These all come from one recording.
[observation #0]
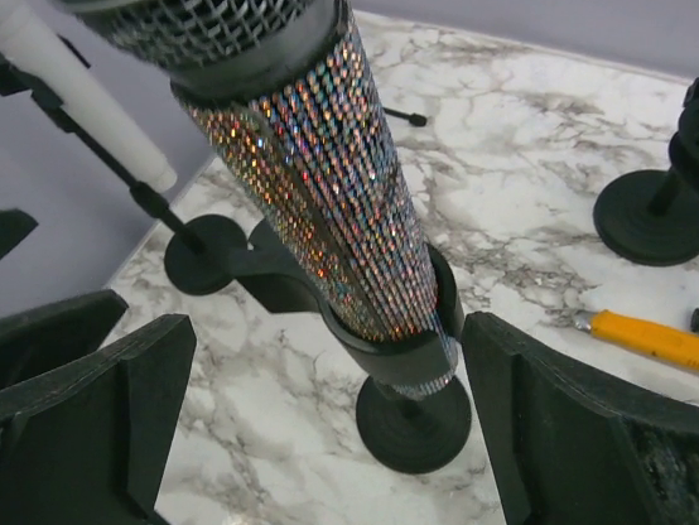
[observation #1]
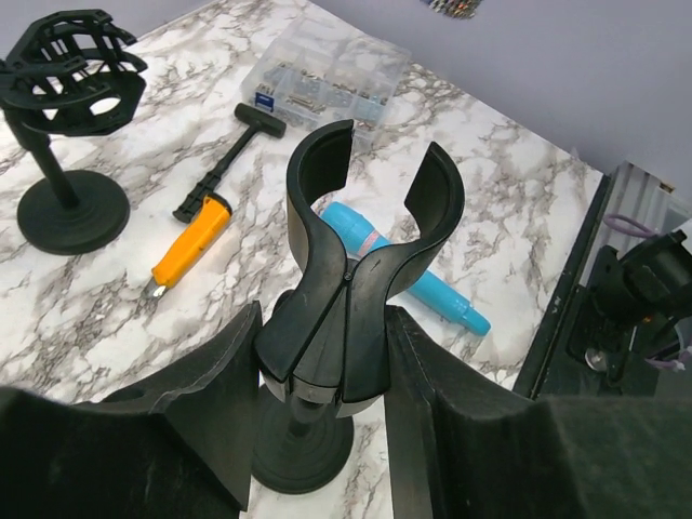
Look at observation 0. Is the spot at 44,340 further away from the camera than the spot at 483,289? No
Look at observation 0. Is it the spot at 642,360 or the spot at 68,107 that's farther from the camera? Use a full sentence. Between the spot at 642,360 and the spot at 68,107, the greater distance from the camera belongs to the spot at 642,360.
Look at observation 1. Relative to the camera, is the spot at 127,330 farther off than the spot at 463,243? No
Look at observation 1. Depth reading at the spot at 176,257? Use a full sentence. Judging by eye, the spot at 176,257 is 45 centimetres from the camera.
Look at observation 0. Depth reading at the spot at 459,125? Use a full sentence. The camera's distance to the spot at 459,125 comes out to 62 centimetres.
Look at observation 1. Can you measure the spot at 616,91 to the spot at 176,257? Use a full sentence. The direct distance between the spot at 616,91 and the spot at 176,257 works out to 68 centimetres.
